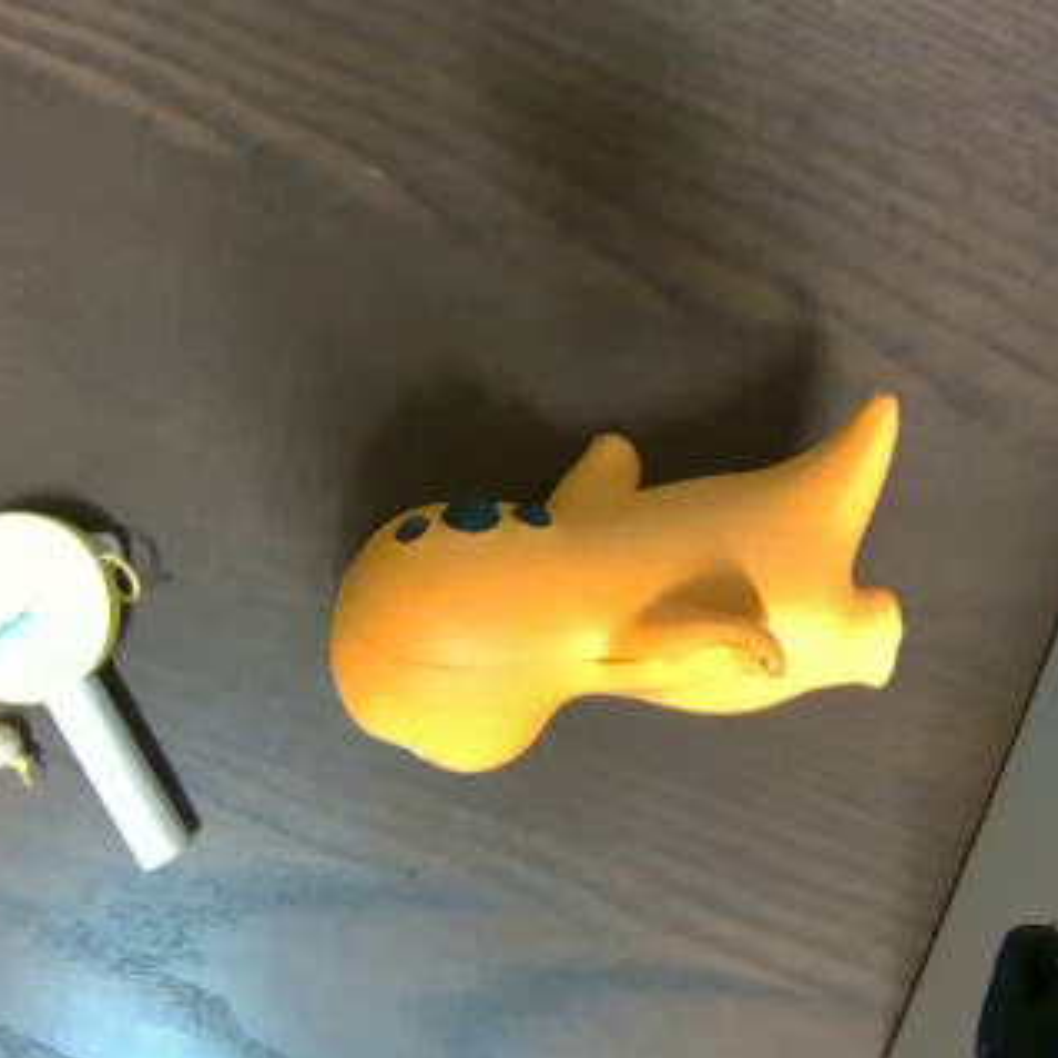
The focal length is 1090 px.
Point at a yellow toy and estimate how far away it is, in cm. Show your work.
Pixel: (667, 597)
Opposite edges: (334, 647), (864, 533)
Size in the image = √((864 − 334)² + (647 − 533)²) = 542 px
Real size ≈ 13.1 cm
Depth = focal length × real size ÷ size in the image = 1090 × 13.1 ÷ 542 = 26.3 cm
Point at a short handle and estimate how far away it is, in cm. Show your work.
Pixel: (84, 710)
Opposite edges: (73, 690), (169, 857)
Size in the image = √((169 − 73)² + (857 − 690)²) = 193 px
Real size ≈ 5.1 cm
Depth = focal length × real size ÷ size in the image = 1090 × 5.1 ÷ 193 = 28.8 cm
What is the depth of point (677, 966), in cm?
31.0
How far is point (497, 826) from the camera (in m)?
0.307
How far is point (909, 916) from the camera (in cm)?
31.8
